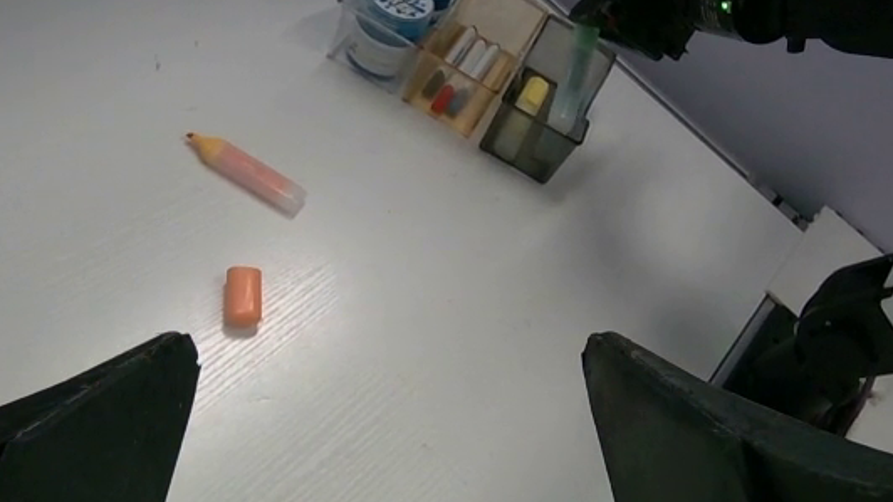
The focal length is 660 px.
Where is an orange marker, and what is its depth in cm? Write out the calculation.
Pixel: (244, 279)
Opposite edges: (242, 267), (242, 328)
Apparent size = 328 - 267 = 61 px
Actual size ≈ 4.2 cm
Distance = focal length * actual size / apparent size = 660 * 4.2 / 61 = 45.4 cm
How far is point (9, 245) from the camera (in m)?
0.42
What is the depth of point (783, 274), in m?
0.66
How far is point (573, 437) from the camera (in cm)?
48.8
